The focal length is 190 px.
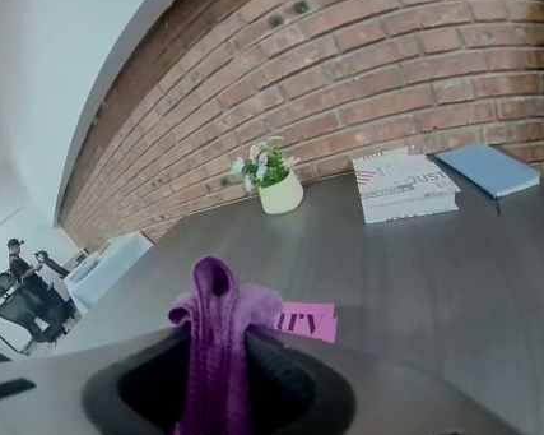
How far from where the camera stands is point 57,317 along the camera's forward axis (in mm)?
1025

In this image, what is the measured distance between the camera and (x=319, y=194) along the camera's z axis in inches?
20.30

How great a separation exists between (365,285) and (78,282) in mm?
1367

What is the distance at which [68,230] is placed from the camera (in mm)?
2043

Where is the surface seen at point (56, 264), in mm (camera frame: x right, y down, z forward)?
(-2820, 604, 1485)

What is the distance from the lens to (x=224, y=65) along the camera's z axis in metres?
0.47

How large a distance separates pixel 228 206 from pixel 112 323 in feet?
1.81

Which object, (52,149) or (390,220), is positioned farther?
(52,149)

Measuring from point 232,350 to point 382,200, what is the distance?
1.104 ft

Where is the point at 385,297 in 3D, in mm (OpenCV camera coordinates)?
(144, 94, 222)

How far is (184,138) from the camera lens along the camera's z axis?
0.64 metres

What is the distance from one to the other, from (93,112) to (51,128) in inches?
17.28

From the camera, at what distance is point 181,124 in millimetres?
610

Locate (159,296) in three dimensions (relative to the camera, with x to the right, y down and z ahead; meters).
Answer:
(-0.259, 0.190, 0.378)

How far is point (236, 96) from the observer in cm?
51.7

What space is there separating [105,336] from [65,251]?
152.95 inches

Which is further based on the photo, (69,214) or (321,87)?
(69,214)

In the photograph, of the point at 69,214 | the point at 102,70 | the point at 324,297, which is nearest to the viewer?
the point at 324,297

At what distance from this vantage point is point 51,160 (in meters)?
0.79

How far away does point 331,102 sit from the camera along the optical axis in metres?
0.47

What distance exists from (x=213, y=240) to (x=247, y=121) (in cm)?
37.1

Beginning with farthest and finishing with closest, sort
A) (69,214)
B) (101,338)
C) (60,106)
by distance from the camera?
(69,214)
(60,106)
(101,338)

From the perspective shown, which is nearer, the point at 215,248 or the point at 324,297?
the point at 324,297
